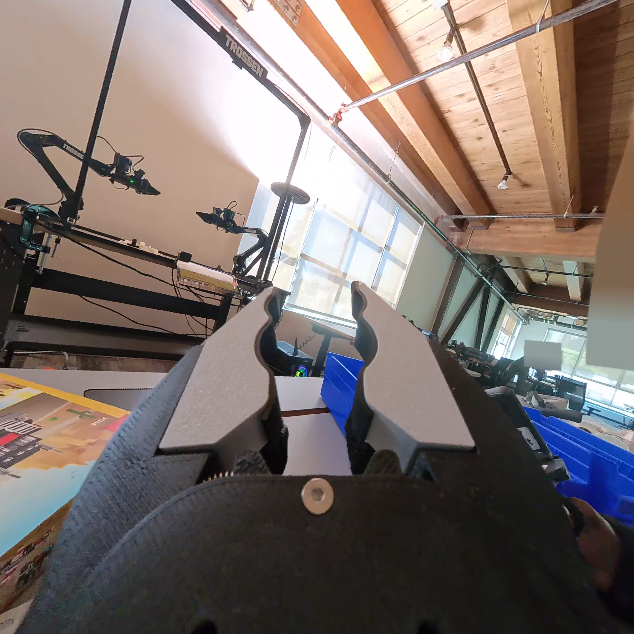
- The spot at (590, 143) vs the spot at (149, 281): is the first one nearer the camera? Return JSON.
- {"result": false}
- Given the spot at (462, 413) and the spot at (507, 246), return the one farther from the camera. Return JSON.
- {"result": "spot at (507, 246)"}
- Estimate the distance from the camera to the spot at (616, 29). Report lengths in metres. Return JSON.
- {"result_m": 1.88}
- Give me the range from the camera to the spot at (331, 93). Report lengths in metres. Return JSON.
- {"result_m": 2.72}
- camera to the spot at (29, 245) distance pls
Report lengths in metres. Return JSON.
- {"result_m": 1.02}
